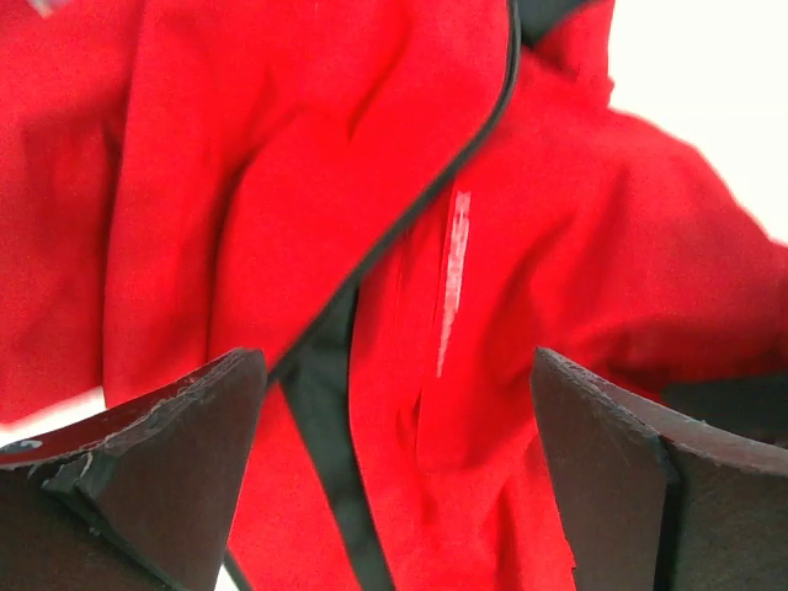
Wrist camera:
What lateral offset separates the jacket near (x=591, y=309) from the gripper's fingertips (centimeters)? right: 9.9 cm
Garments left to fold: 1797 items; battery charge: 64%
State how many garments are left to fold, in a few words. 1797 items
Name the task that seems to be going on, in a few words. Handling or folding a garment
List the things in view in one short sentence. A red garment with black trim, a white surface beneath it, and two dark gripper fingers are in view.
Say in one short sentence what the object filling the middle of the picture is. It is a crumpled red garment with black trim, which looks like a jacket.
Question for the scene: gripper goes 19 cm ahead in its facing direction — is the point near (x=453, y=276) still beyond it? no
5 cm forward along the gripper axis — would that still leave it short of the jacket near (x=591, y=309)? yes
